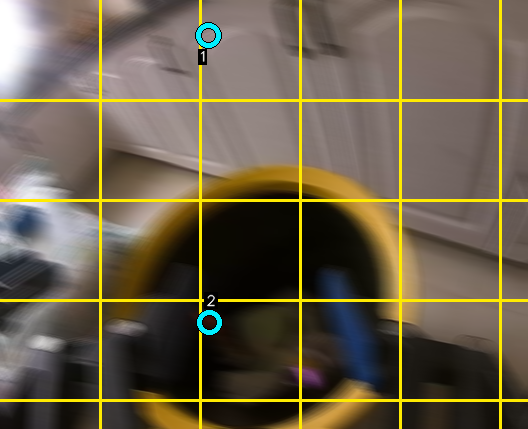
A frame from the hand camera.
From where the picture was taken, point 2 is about 35.6 centimeters away.
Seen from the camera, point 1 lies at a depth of 52.5 centimeters.
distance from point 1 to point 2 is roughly 56.1 centimeters
